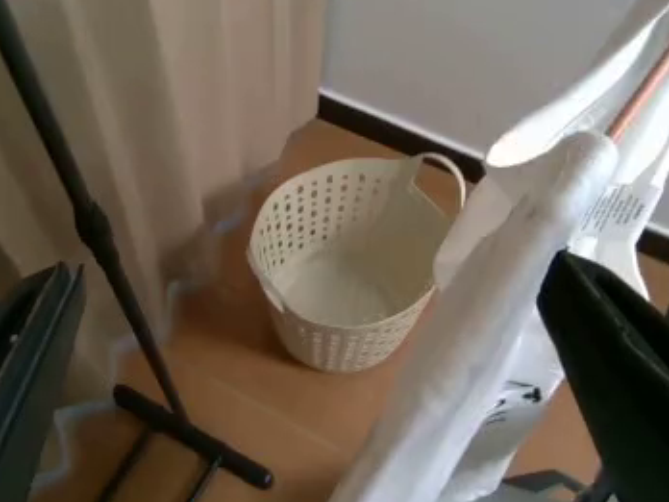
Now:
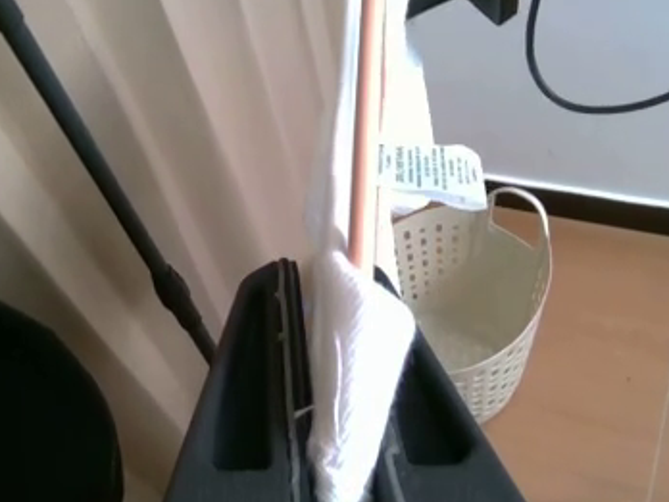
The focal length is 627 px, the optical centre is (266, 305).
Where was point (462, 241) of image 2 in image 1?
[380, 194]
